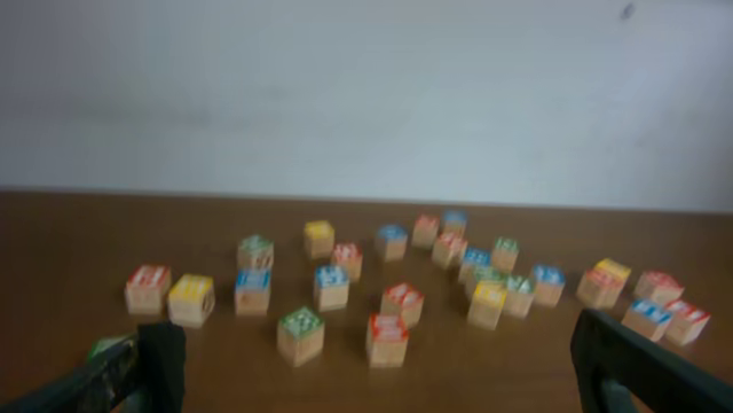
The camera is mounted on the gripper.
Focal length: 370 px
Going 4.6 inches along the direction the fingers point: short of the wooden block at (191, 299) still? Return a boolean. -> True
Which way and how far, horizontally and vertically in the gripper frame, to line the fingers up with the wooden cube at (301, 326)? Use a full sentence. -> To line the gripper up with the wooden cube at (301, 326) in its own frame, it should move 2.2 inches left and 6.4 inches down.
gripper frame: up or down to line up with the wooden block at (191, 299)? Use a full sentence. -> In the gripper frame, the vertical direction toward the wooden block at (191, 299) is down.
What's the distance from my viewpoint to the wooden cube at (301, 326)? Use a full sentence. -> The wooden cube at (301, 326) appears at a camera distance of 12.6 inches.
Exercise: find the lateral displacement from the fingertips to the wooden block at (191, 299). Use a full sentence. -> The lateral shift required before the jaws line up with the wooden block at (191, 299) is 6.3 inches left.
